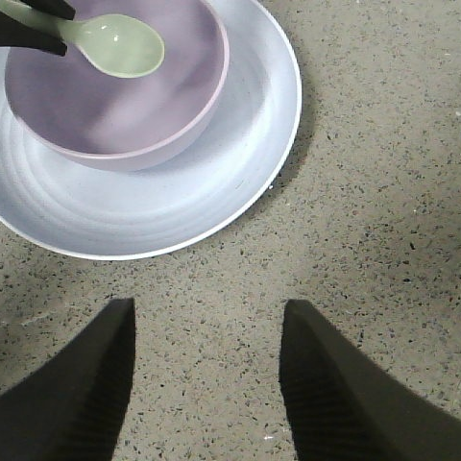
Laterally, the spoon at <120, 45> lies away from the gripper tips by 2.1 inches left.
Moving straight along its axis, the tool tip reaches the level of the spoon at <120, 45> after 8.1 inches.
